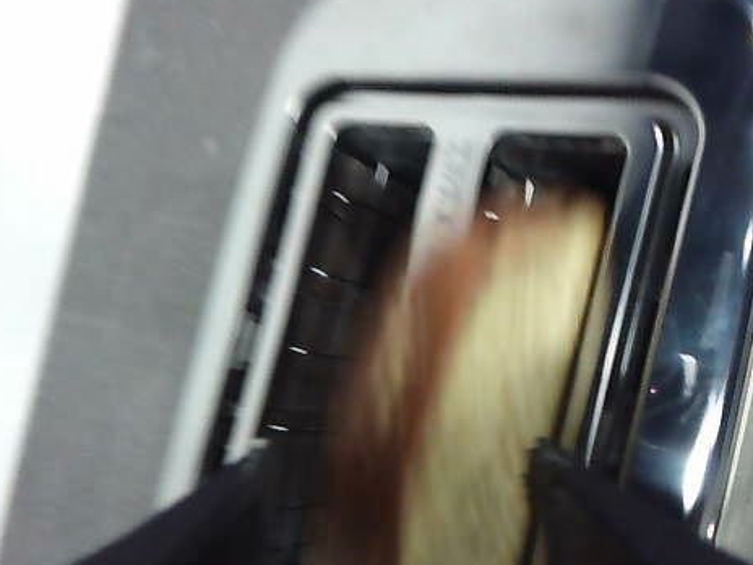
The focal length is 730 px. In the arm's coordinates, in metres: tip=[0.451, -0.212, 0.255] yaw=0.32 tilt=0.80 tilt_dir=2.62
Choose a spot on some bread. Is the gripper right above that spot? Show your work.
Bread: pixel (451, 388)
Spot straight below the gripper: (516, 464)
Offset right in the image ≈ -0.013 m
Offset up in the image ≈ 0.018 m
Image right, in the arm's axes = (cos(yaw), sin(yaw)) = (cos(0.32), sin(0.32)) = (0.949, 0.315)
Image up, in the arm's axes = (-sin(yaw), cos(yaw)) = (-0.315, 0.949)
Move = offset right · image right + offset up · image up = -0.013 · (0.949, 0.315) + 0.018 · (-0.315, 0.949) = (-0.018, 0.013) m
Goal = tip + move = (0.451, -0.212) + (-0.018, 0.013) = (0.433, -0.199) m
Length of the move = √((-0.018)² + 0.013²) = 0.022 m
Lined up (within 0.02 m)? 0.022 ≥ 0.02, so no
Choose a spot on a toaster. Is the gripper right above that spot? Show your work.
Toaster: pixel (463, 70)
Spot straight below the gripper: (516, 464)
Offset right in the image ≈ -0.018 m
Offset up in the image ≈ 0.110 m
Image right, in the arm's axes = (cos(yaw), sin(yaw)) = (cos(0.32), sin(0.32)) = (0.949, 0.315)
Image up, in the arm's axes = (-sin(yaw), cos(yaw)) = (-0.315, 0.949)
Move = offset right · image right + offset up · image up = -0.018 · (0.949, 0.315) + 0.110 · (-0.315, 0.949) = (-0.052, 0.099) m
Goal = tip + move = (0.451, -0.212) + (-0.052, 0.099) = (0.399, -0.113) m
Length of the move = √((-0.052)² + 0.099²) = 0.112 m
Lined up (within 0.02 m)? 0.112 ≥ 0.02, so no
